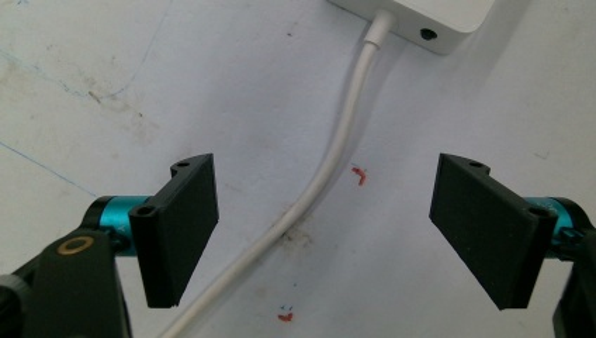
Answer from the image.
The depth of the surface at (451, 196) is 99 mm.
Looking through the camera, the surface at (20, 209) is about 200 mm away.
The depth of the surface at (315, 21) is 181 mm.
